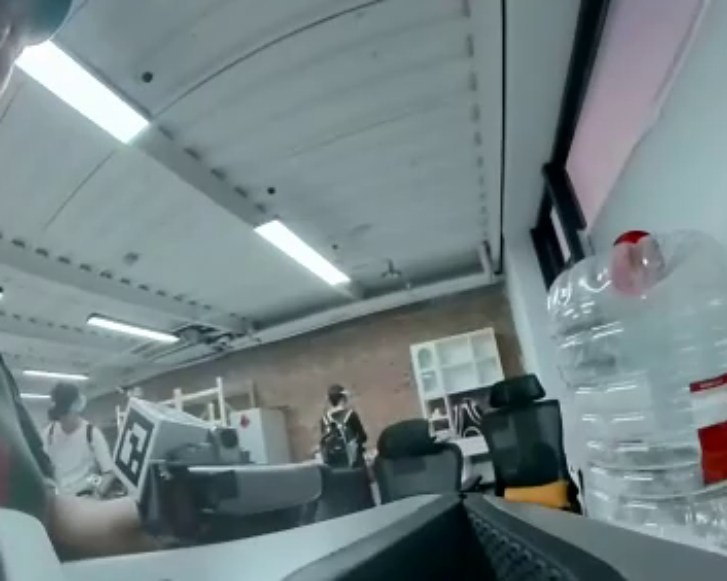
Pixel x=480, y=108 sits 1.7m from the camera.
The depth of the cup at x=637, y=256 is 0.2m.
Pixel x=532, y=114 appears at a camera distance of 1.5m.
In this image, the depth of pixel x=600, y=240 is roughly 1.4m.
